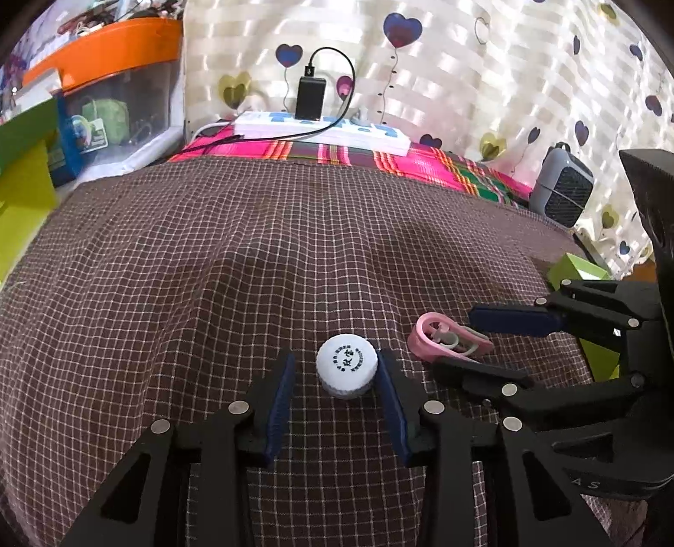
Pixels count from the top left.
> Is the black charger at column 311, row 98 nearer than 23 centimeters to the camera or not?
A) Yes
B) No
B
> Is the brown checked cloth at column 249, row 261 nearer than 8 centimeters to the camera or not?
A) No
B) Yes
A
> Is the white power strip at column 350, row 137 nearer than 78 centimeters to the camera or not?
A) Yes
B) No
A
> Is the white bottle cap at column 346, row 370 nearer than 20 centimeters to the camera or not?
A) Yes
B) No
A
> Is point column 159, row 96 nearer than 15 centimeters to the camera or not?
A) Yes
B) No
B
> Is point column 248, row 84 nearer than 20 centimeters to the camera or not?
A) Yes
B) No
B
